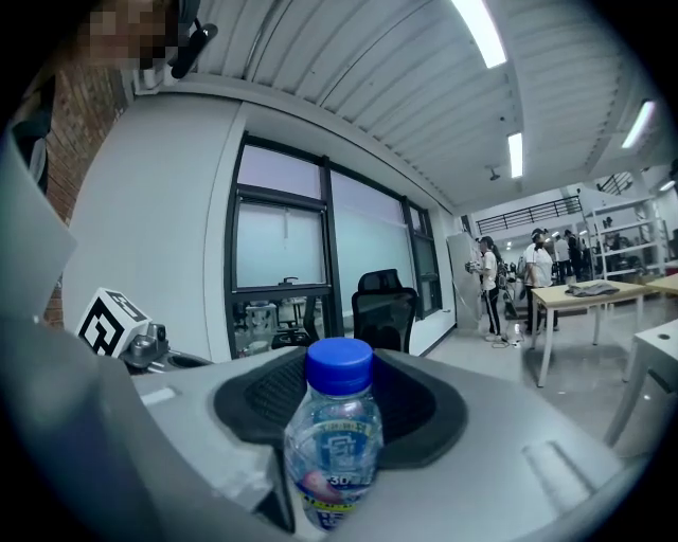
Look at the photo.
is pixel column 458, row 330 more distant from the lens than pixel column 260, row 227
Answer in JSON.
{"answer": true}
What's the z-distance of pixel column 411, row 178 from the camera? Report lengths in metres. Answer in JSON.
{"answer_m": 2.26}
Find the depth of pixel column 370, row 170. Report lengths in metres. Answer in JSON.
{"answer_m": 2.00}
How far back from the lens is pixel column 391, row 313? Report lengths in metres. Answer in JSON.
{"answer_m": 1.05}
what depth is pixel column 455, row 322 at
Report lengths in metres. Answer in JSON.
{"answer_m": 2.70}
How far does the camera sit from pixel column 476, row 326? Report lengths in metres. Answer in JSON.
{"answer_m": 2.32}
